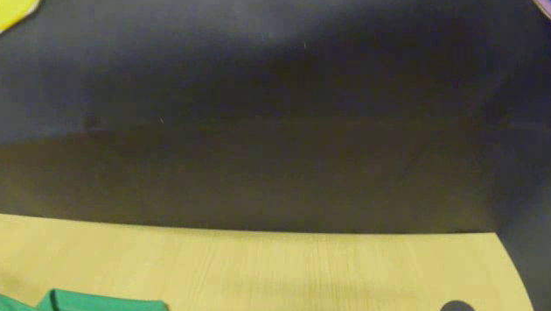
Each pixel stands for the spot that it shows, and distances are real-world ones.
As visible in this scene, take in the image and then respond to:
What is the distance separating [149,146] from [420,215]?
1.027ft

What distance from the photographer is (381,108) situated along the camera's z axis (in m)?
0.220

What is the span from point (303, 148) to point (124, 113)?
0.165 metres

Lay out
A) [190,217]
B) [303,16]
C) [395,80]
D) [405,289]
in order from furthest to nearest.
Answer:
1. [190,217]
2. [405,289]
3. [395,80]
4. [303,16]

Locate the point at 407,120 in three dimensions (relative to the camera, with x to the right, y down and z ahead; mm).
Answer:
(115, -40, 225)

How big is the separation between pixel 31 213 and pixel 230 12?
45.8cm

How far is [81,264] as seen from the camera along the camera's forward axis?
26.3cm

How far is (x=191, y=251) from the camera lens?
299 mm

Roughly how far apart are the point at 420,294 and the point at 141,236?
0.354 meters

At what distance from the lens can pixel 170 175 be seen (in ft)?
0.894

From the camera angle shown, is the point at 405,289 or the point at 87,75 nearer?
the point at 87,75

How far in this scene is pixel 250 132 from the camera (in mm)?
240

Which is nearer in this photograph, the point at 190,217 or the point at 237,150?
the point at 237,150

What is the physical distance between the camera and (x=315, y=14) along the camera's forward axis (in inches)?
7.04

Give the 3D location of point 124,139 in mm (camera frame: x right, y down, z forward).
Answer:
(-143, -23, 243)

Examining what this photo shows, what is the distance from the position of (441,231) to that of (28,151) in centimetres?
55.0

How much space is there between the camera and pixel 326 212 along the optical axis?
30.4cm

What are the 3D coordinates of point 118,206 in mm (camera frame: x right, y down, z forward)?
(-197, 66, 307)

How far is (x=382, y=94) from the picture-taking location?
0.212 metres

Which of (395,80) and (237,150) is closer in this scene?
(395,80)

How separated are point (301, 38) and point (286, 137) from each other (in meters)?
0.098

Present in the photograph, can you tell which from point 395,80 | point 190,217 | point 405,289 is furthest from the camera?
point 190,217

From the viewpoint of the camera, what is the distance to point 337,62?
0.653ft
